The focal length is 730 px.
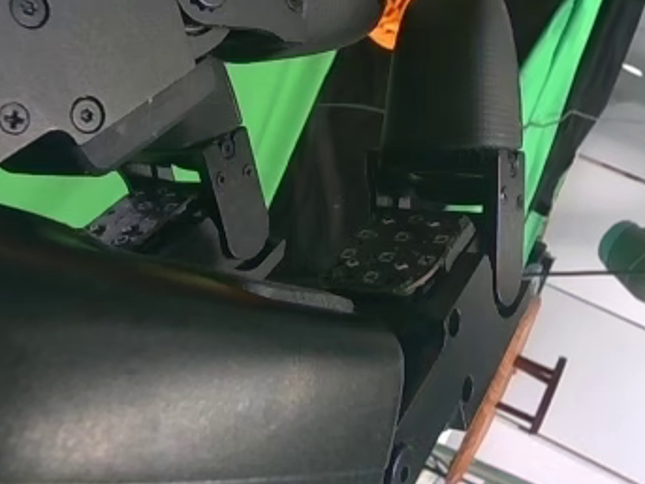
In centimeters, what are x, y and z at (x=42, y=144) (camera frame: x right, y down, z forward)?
(-3.6, -1.3, 10.0)

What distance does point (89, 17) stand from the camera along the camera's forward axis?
0.316 feet

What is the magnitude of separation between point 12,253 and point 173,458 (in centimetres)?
2.5

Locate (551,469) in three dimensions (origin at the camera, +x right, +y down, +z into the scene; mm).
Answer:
(511, 505, 1627)

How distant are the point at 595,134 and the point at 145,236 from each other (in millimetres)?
1593

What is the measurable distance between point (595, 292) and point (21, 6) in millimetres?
1681

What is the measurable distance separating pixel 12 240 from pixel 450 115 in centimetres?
10.6

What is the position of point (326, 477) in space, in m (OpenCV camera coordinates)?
(0.001, 0.029, 0.096)

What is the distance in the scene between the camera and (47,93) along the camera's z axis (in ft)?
0.31

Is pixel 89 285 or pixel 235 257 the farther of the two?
pixel 235 257

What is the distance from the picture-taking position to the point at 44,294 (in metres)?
0.07

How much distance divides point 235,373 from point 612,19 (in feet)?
3.56

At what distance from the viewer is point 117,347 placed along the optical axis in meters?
0.07

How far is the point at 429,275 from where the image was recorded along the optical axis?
0.443 ft

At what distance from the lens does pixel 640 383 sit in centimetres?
160.6

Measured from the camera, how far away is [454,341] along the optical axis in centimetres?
13.2

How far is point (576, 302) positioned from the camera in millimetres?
1639

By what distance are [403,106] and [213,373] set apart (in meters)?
0.10

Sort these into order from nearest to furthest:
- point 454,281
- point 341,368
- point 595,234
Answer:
point 341,368
point 454,281
point 595,234

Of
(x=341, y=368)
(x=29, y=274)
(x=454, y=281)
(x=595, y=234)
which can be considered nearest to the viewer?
(x=29, y=274)

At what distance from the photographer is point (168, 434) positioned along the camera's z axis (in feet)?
0.25

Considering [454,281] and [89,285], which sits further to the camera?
[454,281]
